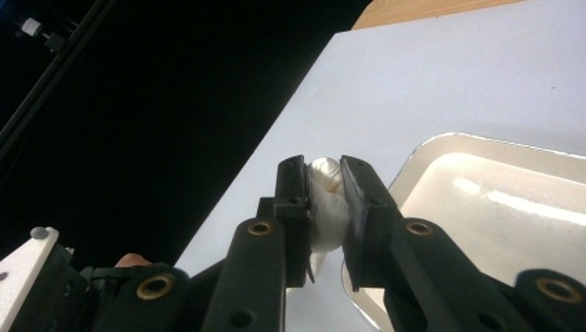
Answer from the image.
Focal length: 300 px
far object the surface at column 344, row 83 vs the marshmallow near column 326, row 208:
the surface at column 344, row 83
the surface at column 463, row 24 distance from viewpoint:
31.0 cm
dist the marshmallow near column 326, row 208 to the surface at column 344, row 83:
35.2 cm
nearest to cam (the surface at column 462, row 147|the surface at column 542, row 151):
the surface at column 542, row 151
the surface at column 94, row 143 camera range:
90.9 cm
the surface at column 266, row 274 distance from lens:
5.6 cm
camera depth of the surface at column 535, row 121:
21.1 cm
